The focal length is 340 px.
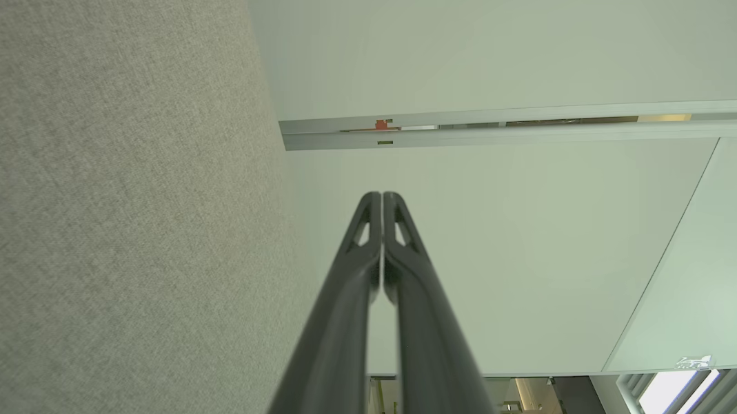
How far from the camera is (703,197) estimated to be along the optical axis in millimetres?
792

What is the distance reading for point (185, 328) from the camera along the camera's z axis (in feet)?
0.734

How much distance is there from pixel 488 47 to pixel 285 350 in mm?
613

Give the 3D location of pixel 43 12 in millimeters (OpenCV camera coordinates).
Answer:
(-137, -82, 128)

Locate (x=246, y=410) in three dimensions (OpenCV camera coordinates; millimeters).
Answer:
(-109, 182, 307)

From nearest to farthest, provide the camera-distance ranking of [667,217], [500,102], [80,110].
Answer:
[80,110] < [500,102] < [667,217]

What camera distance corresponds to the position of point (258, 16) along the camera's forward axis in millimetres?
604

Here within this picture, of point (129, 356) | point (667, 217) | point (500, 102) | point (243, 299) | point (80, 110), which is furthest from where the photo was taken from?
point (667, 217)

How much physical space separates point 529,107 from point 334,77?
410mm

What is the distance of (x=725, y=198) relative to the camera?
0.787m

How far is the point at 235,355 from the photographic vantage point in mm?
287

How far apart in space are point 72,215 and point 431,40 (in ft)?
2.039

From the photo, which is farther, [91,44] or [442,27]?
[442,27]

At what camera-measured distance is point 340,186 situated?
32.14 inches

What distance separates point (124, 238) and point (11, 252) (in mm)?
52

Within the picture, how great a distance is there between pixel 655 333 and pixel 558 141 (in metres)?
0.880

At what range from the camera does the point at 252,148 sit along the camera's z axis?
12.67 inches

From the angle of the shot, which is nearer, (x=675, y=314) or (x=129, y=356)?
(x=129, y=356)

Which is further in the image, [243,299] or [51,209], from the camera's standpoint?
[243,299]

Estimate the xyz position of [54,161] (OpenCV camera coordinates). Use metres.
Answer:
(-0.134, -0.019, 0.138)

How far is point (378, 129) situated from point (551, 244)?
1.853ft

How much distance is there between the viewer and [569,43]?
59.8cm

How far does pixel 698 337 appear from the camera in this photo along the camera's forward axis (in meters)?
1.112
